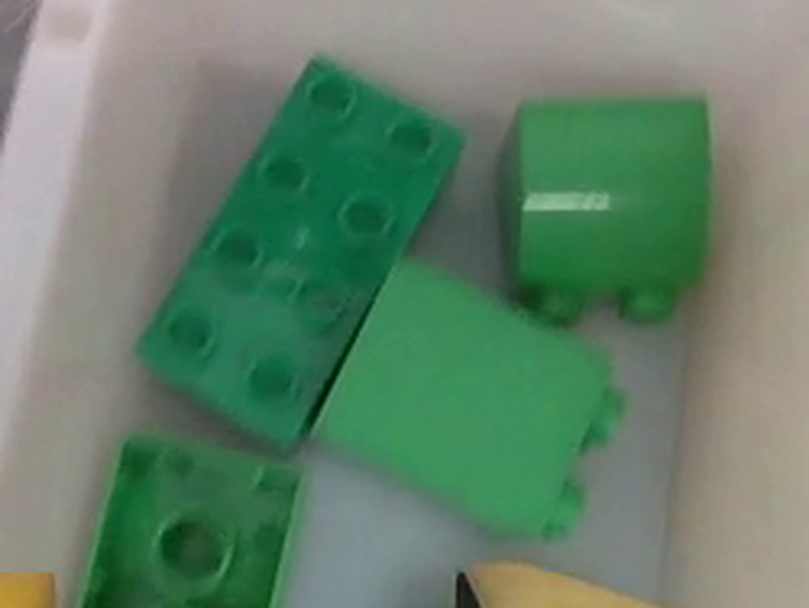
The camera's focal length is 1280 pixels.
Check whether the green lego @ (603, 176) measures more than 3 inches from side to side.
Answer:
No.
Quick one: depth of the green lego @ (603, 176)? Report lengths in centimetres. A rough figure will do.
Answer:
It's roughly 21 centimetres from the lens.
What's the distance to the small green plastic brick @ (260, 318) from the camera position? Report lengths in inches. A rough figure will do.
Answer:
The camera is 9 inches from the small green plastic brick @ (260, 318).
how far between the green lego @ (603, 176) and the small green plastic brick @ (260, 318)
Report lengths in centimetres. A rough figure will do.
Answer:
That's roughly 6 centimetres.
